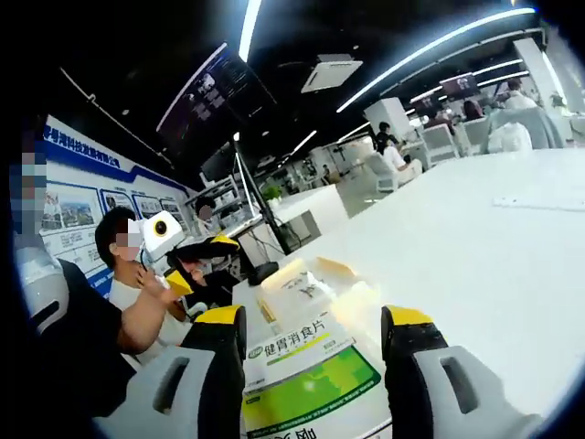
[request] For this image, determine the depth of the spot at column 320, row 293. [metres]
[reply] 0.33 metres.
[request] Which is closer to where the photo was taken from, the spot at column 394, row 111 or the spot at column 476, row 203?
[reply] The spot at column 476, row 203.
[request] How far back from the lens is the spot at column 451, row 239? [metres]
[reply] 0.31 metres.
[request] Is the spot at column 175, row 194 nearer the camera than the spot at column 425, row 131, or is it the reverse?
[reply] The spot at column 425, row 131.
